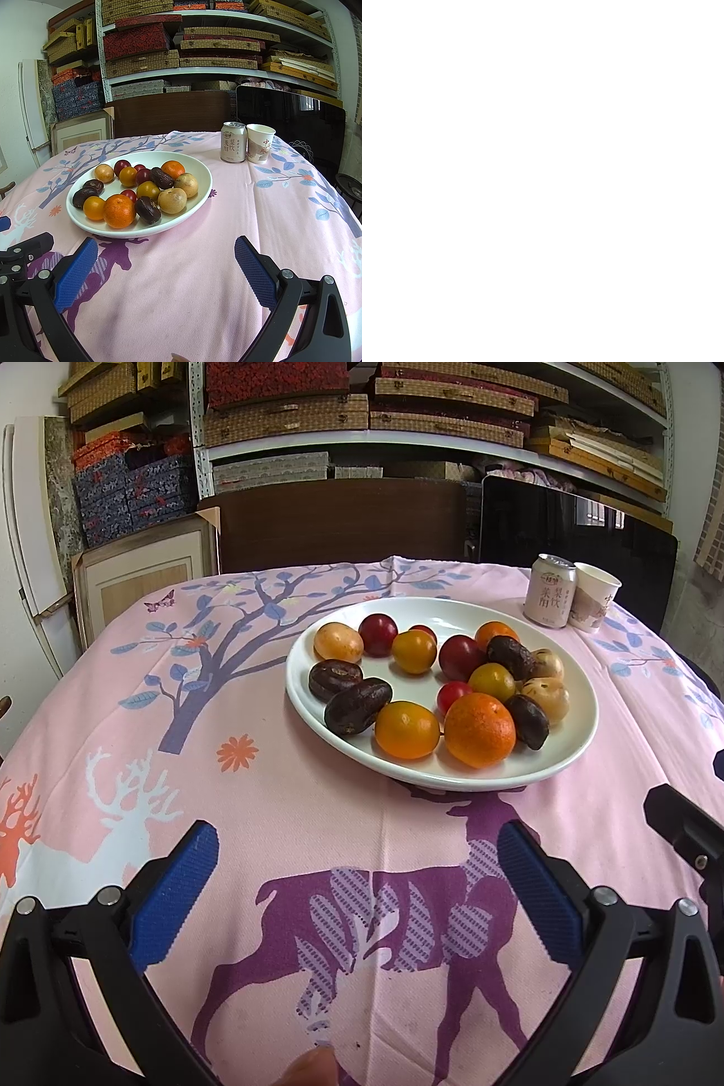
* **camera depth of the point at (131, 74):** 1006 millimetres
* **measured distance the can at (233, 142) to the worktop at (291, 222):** 225 millimetres
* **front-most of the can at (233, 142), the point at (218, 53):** The can at (233, 142)
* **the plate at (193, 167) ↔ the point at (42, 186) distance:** 402 millimetres
